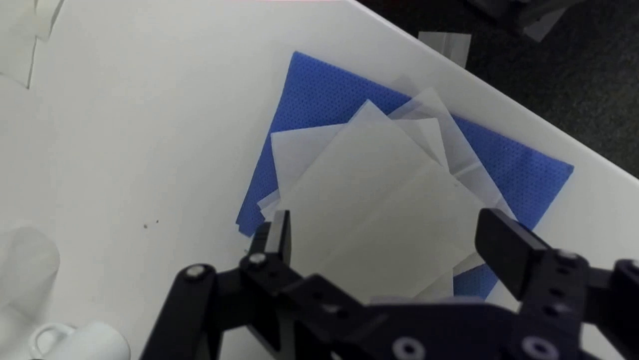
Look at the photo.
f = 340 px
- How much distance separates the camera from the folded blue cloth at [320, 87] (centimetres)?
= 30.1
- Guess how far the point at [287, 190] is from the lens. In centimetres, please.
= 33.1
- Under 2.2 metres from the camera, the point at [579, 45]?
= yes
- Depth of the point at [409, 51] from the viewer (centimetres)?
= 28.4
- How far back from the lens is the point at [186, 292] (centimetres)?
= 9.9
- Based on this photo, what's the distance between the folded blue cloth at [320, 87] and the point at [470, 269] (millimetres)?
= 211
